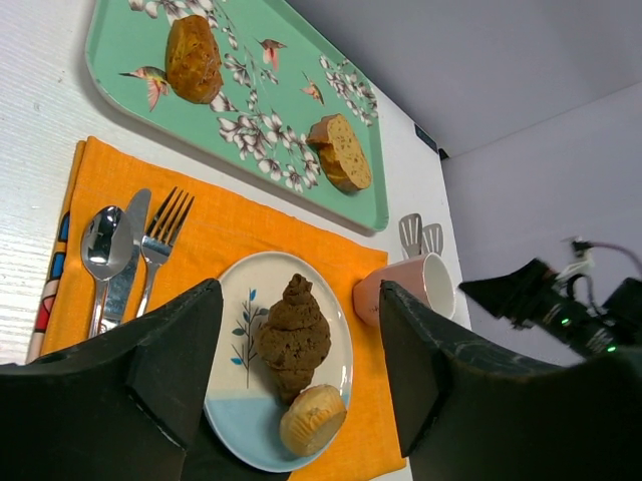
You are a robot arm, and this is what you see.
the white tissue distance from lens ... Not in the image.
viewer distance to the knife ... 13 inches.
distance camera to the spot at 416,243 ... 28 inches.
fork pixel ... 165,224
